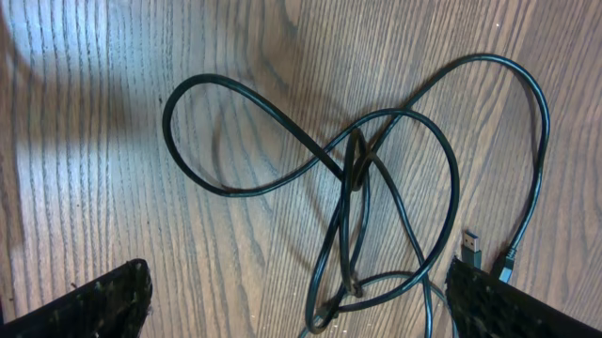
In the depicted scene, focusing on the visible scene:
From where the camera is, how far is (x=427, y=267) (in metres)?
0.254

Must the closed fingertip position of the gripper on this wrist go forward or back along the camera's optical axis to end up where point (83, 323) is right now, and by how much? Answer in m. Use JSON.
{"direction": "back", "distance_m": 0.029}

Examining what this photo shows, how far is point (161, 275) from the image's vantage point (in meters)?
0.245

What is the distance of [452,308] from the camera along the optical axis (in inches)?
3.64

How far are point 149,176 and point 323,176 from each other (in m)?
0.128

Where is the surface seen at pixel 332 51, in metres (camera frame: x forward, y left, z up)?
(0.210, -0.021, 0.082)

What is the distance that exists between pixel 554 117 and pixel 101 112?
13.23 inches

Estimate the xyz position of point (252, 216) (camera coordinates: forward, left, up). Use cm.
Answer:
(23.7, 3.8, -3.6)

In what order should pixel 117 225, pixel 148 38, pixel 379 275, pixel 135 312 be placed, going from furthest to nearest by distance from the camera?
pixel 379 275
pixel 117 225
pixel 148 38
pixel 135 312

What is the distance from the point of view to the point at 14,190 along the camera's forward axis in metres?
0.218

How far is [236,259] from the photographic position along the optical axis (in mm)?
246

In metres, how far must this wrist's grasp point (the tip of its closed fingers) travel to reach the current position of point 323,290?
0.179

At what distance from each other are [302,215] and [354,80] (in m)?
0.109

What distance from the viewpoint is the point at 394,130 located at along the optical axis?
228 millimetres

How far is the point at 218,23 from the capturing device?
0.657 feet

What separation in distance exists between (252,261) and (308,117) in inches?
4.87

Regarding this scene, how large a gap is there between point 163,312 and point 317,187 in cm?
16.7

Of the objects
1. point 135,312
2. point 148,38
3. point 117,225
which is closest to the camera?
point 135,312

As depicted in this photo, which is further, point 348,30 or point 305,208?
point 305,208

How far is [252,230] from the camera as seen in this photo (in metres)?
0.240

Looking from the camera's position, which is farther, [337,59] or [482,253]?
[482,253]

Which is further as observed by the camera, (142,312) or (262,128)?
(262,128)

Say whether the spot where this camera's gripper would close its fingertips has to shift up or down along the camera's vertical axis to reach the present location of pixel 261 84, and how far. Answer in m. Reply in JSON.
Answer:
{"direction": "up", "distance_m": 0.093}

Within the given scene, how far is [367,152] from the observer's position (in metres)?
0.230

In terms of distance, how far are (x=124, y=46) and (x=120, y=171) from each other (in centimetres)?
8.6

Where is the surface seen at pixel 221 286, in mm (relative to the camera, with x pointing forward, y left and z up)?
(252, 66, -97)

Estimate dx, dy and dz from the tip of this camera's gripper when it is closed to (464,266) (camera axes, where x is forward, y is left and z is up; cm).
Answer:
(-0.8, -4.8, 0.6)
